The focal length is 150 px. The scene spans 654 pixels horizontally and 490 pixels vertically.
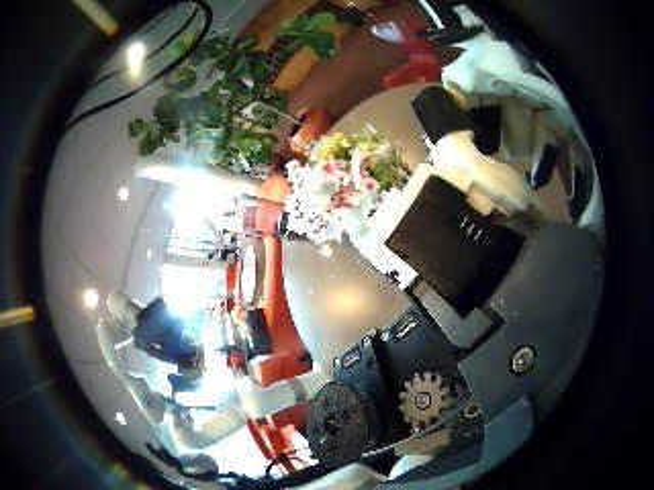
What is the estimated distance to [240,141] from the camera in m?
0.75

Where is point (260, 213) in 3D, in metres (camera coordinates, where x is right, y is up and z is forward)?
(-0.180, 0.082, 0.432)

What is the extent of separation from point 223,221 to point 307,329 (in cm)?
529.9

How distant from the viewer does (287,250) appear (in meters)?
0.68

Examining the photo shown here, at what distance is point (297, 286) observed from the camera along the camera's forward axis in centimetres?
57.5

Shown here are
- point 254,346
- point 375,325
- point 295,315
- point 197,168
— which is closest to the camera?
point 375,325

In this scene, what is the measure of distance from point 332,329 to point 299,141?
5.829ft

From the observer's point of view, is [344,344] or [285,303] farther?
[285,303]

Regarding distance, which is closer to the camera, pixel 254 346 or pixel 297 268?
pixel 297 268

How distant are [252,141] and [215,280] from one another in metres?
4.88

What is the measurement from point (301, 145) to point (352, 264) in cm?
166.8

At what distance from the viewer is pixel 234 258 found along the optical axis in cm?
473.9

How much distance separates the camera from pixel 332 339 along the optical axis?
15.62 inches

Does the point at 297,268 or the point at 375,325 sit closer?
the point at 375,325

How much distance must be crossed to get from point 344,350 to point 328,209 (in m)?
0.36

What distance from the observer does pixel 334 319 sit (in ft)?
1.32

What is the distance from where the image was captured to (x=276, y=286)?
3.504 feet

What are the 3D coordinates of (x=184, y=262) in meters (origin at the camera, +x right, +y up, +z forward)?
(-4.166, -0.649, 3.682)

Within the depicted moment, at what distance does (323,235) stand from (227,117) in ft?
3.19

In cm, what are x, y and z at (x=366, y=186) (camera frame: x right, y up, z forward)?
(7.3, 8.8, 23.7)

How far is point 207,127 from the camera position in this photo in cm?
61.2

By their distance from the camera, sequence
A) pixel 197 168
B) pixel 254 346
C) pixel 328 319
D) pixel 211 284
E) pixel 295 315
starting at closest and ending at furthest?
pixel 328 319, pixel 295 315, pixel 254 346, pixel 197 168, pixel 211 284

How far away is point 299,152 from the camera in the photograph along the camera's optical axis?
1664 mm
